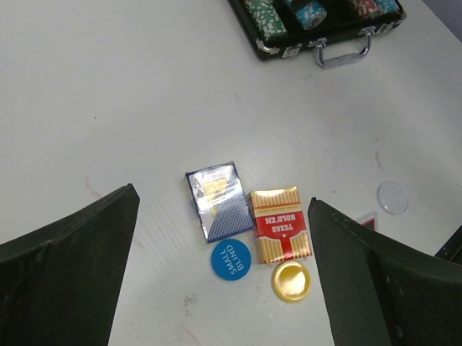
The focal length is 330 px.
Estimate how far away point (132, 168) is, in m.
0.419
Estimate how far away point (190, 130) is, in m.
0.454
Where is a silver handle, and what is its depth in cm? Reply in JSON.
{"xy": [326, 63], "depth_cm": 53.6}
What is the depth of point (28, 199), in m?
0.380
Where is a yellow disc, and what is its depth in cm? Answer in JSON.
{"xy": [291, 278], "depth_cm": 41.3}
